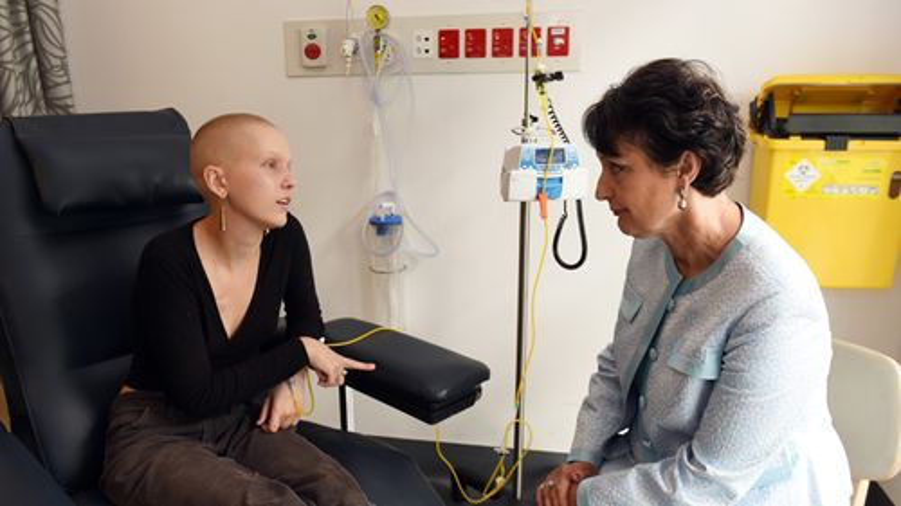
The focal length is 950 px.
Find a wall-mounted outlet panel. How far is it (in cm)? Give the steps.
Location: (436, 44)
Endpoints: (285, 47), (577, 40)
Size in pixels = sqrt((577 - 285)^2 + (47 - 40)^2) = 292 px
Real size: about 81.5 cm
Distance = focal length * real size / size in pixels = 950 * 81.5 / 292 = 265.2 cm
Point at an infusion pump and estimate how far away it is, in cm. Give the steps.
Location: (543, 173)
Endpoints: (501, 173), (586, 171)
Size in pixels = sqrt((586 - 501)^2 + (173 - 171)^2) = 85 px
Real size: about 20.5 cm
Distance = focal length * real size / size in pixels = 950 * 20.5 / 85 = 229.1 cm
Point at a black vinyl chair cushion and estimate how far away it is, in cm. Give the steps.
Location: (107, 159)
Endpoints: (26, 155), (186, 164)
Size in pixels = sqrt((186 - 26)^2 + (164 - 155)^2) = 160 px
Real size: about 35.8 cm
Distance = focal length * real size / size in pixels = 950 * 35.8 / 160 = 212.6 cm
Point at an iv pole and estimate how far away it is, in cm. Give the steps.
Location: (521, 294)
Endpoints: (518, 499), (528, 13)
Size in pixels = sqrt((528 - 518)^2 + (499 - 13)^2) = 486 px
Real size: about 128.8 cm
Distance = focal length * real size / size in pixels = 950 * 128.8 / 486 = 251.8 cm
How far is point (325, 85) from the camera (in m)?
2.76
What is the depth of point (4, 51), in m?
2.58
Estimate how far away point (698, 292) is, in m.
1.81
